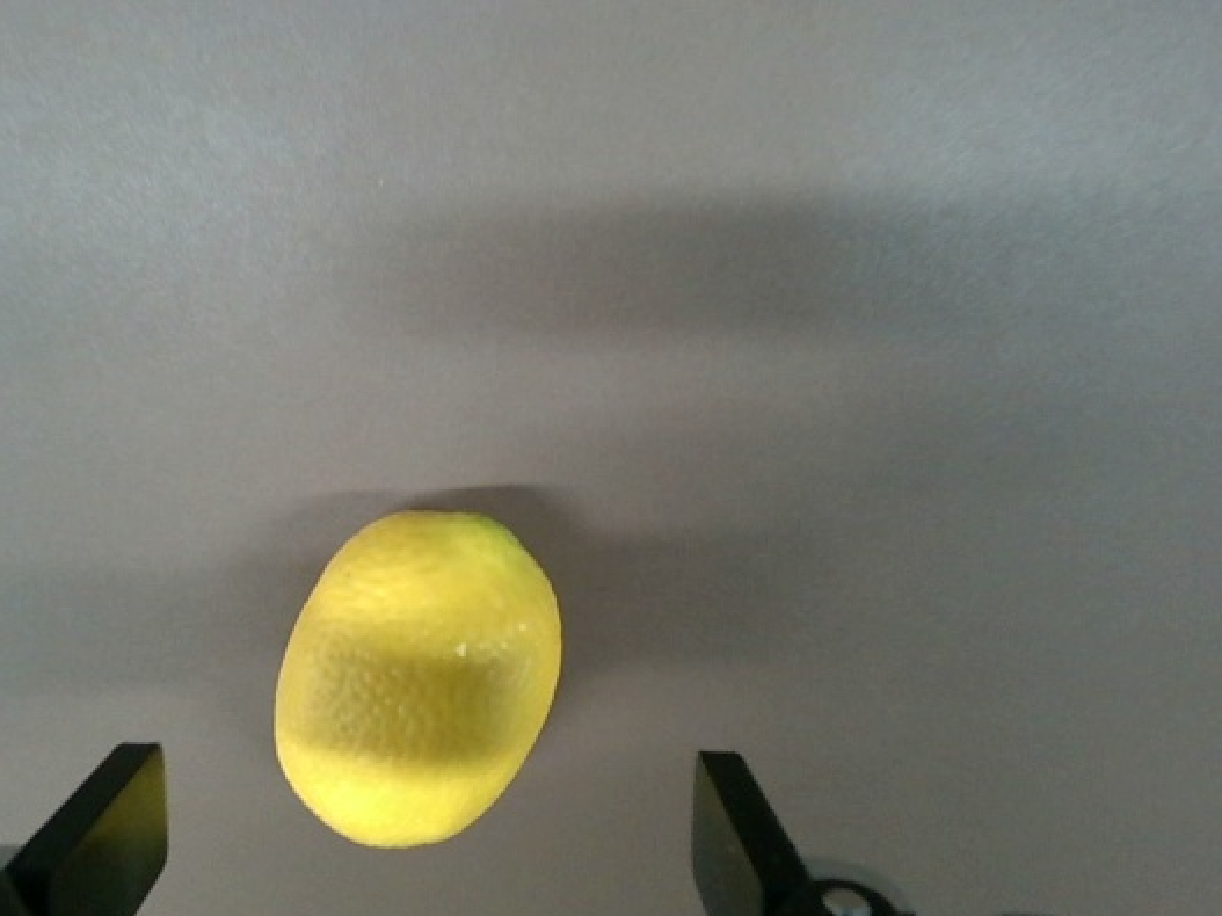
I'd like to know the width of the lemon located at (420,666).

5.8 centimetres

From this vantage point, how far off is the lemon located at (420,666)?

18.4 centimetres

